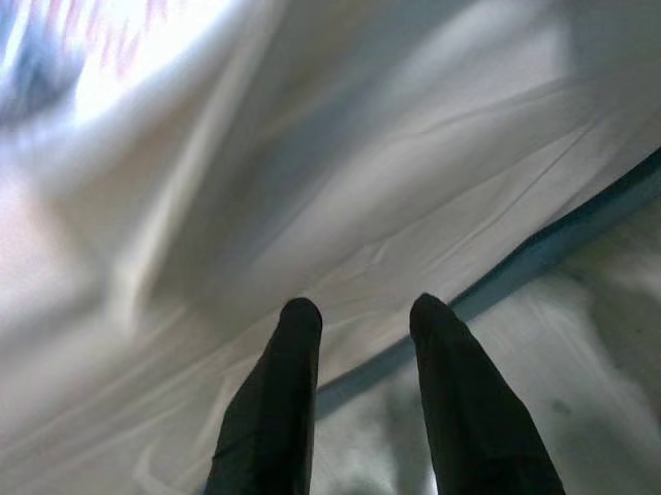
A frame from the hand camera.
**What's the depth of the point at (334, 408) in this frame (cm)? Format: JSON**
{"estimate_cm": 52.1}

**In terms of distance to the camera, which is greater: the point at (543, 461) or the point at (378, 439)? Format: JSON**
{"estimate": "point at (378, 439)"}

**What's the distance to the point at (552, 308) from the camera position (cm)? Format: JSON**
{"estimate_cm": 52.4}

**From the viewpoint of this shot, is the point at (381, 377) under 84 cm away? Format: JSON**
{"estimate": true}

